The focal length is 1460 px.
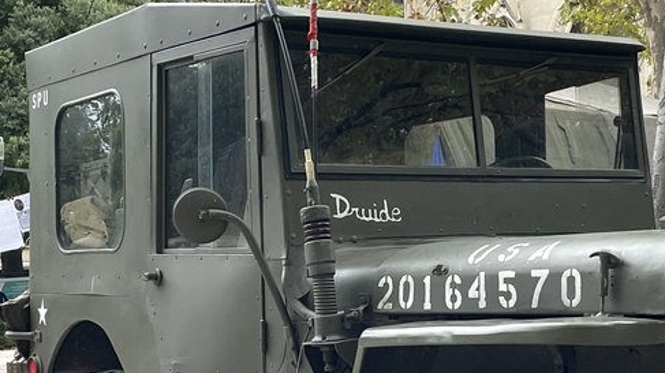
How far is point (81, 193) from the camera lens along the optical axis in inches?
231

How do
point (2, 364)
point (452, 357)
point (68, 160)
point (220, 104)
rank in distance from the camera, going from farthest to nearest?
point (2, 364) > point (68, 160) > point (220, 104) > point (452, 357)

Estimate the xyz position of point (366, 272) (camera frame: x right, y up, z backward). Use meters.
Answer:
(0.10, -0.26, -4.34)

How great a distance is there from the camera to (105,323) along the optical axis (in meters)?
5.64

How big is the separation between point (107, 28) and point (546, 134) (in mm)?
1752

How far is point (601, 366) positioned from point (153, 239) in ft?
6.97

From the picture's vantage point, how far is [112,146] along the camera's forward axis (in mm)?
5617

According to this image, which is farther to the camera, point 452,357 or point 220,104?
point 220,104

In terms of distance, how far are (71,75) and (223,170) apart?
1273 mm

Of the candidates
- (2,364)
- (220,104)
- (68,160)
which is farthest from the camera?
(2,364)

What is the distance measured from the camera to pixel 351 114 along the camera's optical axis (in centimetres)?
477

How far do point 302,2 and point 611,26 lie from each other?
13.0 ft

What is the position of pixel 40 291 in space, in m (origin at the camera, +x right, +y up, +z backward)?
(-1.24, -0.45, -6.23)

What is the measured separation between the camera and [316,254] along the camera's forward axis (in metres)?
4.13

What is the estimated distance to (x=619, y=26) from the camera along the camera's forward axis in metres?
19.2

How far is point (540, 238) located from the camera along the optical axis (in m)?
3.97

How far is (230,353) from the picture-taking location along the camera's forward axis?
15.8 ft

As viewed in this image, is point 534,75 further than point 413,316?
Yes

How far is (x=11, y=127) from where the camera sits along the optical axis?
92.7 ft

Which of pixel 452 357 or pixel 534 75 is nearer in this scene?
pixel 452 357

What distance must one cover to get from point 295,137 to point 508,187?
784mm

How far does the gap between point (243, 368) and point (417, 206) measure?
30.4 inches

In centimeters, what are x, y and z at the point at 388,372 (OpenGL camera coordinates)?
(15, -50, -391)
